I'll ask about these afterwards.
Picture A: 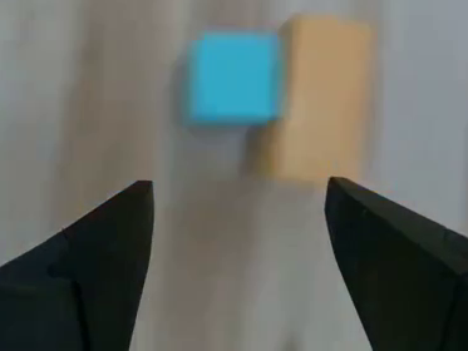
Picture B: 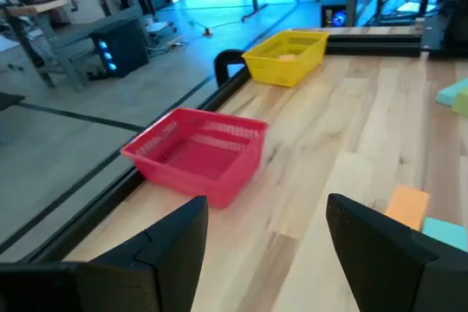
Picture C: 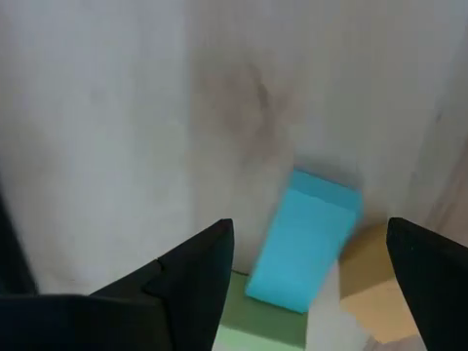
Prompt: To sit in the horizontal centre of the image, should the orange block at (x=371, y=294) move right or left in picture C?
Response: Left

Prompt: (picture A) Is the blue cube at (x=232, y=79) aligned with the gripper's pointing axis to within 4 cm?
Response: Yes

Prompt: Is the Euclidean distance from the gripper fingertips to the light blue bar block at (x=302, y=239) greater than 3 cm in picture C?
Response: No

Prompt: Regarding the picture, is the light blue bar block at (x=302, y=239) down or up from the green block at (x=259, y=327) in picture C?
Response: Up

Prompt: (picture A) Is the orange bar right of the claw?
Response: Yes

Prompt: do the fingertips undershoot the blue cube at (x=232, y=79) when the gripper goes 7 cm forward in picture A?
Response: No

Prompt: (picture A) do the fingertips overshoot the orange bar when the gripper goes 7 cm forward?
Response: Yes

